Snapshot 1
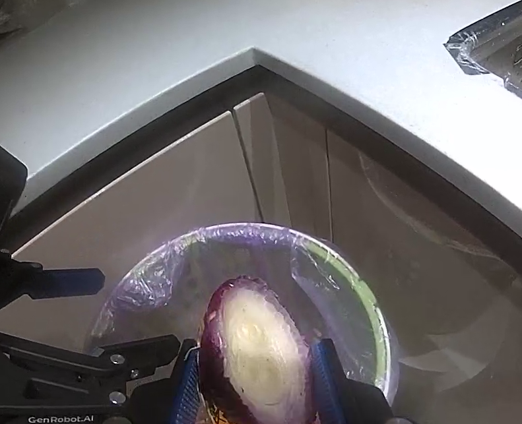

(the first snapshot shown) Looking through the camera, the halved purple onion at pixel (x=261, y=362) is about 10.5 cm away.
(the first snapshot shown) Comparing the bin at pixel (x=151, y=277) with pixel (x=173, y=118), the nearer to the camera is pixel (x=173, y=118).
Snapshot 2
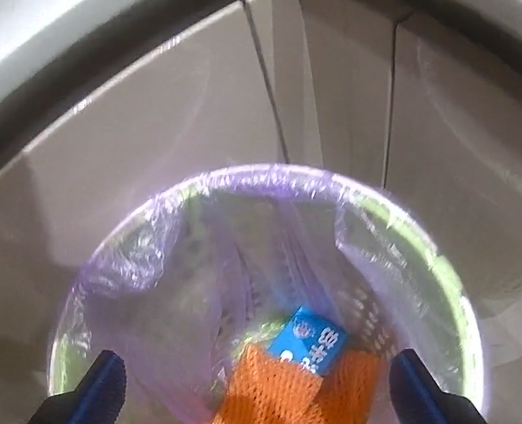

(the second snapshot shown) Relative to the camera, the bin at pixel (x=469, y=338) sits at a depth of 19.4 cm.
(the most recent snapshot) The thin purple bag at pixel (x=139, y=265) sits 27.1 cm from the camera.
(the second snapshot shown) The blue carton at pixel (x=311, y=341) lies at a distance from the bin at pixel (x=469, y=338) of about 24.9 cm.
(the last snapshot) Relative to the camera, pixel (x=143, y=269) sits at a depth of 27.2 cm.
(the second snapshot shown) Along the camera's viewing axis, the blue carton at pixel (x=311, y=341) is 42.4 cm out.
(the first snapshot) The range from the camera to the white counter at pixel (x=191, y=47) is 34.4 cm.
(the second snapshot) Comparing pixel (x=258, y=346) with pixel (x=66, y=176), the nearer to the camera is pixel (x=66, y=176).
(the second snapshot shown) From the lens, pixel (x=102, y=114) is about 21.7 cm away.
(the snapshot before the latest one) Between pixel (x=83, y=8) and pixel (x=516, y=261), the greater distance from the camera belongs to pixel (x=83, y=8).
